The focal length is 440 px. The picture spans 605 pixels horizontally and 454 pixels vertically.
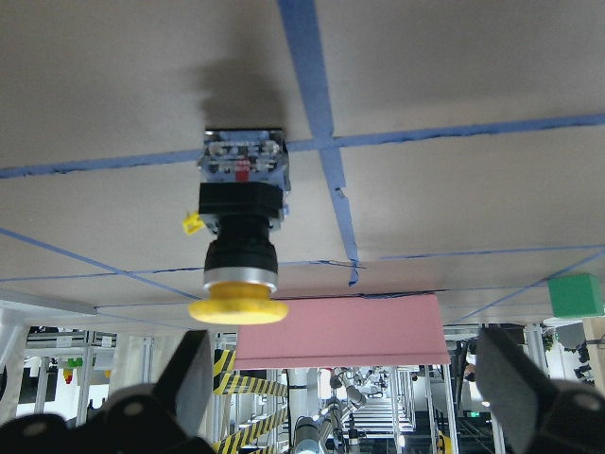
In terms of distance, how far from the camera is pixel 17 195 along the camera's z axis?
0.25m

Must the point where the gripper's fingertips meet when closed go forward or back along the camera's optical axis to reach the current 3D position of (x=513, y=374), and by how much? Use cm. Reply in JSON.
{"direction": "back", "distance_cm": 4.5}

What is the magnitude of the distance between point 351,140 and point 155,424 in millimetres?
141

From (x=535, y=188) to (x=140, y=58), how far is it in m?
0.22

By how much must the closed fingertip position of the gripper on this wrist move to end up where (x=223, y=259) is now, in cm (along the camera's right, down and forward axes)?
(-4.4, -2.6, 0.7)

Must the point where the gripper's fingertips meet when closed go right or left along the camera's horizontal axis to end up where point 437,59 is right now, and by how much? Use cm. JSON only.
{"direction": "right", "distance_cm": 3.0}

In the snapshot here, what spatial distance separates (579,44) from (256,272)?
0.432 feet

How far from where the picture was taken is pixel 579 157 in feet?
0.72

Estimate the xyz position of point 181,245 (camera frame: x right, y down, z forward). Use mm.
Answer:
(-105, 16, 359)

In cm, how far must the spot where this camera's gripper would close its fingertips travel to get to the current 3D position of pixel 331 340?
50.3

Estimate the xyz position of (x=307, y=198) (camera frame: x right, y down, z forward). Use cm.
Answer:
(-0.2, -1.6, 26.5)

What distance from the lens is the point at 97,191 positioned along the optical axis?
0.809 ft

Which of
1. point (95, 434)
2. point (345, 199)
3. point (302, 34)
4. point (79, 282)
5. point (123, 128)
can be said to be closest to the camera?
point (95, 434)

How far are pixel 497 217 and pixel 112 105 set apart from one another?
0.831ft

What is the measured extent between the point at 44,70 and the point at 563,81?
0.18m

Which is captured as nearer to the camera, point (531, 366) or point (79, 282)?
point (531, 366)

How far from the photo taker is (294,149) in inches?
8.00

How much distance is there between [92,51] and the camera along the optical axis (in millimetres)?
137

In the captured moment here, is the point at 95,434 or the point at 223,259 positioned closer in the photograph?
the point at 95,434

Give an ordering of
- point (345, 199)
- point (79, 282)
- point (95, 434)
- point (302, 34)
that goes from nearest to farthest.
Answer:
1. point (95, 434)
2. point (302, 34)
3. point (345, 199)
4. point (79, 282)

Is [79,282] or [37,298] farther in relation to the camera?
[37,298]

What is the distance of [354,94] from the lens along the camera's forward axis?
16.2 cm

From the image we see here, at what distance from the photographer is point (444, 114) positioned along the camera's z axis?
0.584 ft

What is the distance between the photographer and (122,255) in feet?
1.27

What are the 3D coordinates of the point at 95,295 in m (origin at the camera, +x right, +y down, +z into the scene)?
(-0.286, 0.093, 0.589)

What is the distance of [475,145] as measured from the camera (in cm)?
20.4

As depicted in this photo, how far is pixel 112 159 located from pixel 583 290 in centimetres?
54.5
